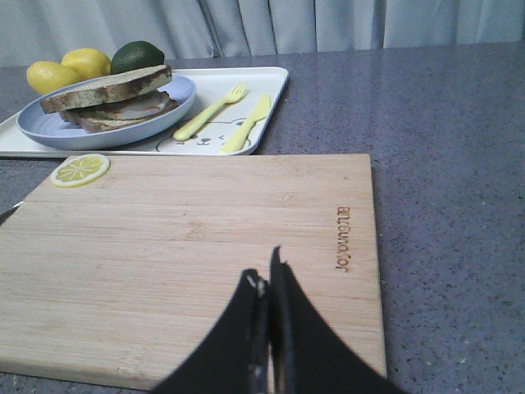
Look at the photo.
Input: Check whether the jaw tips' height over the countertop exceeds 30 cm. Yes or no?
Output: No
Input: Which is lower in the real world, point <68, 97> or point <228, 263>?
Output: Point <228, 263>
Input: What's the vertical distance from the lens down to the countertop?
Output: 22.7 cm
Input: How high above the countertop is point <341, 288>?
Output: 1.7 cm
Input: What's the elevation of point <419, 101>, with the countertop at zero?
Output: 0.0 cm
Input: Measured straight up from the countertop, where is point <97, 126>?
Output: 3.2 cm
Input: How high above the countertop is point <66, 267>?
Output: 1.5 cm
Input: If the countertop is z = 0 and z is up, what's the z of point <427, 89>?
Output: 0.0 cm
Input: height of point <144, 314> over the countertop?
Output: 1.6 cm
